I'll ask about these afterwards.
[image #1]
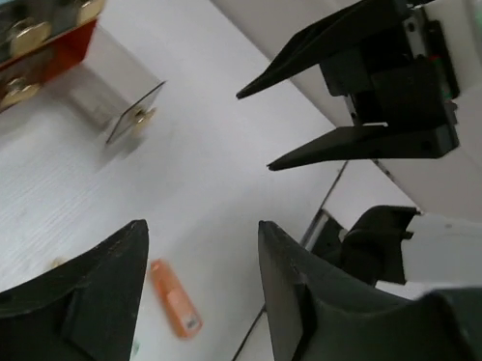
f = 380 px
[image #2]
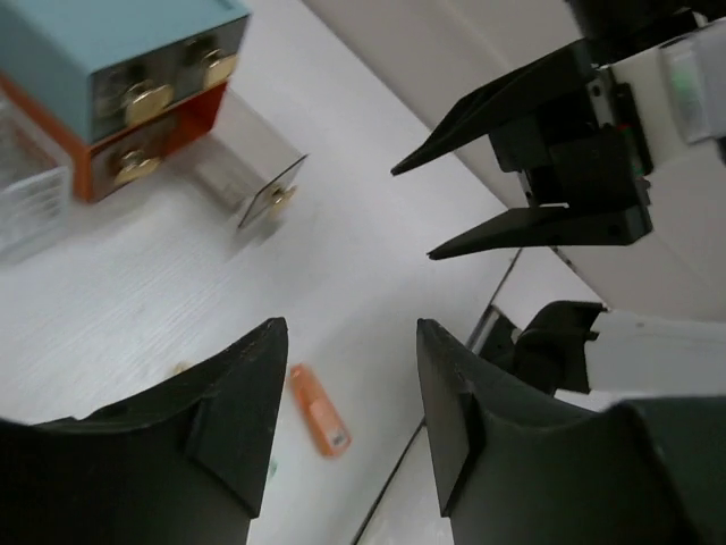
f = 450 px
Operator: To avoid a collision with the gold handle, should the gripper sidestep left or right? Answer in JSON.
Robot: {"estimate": "right"}
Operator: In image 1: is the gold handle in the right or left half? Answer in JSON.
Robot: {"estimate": "left"}
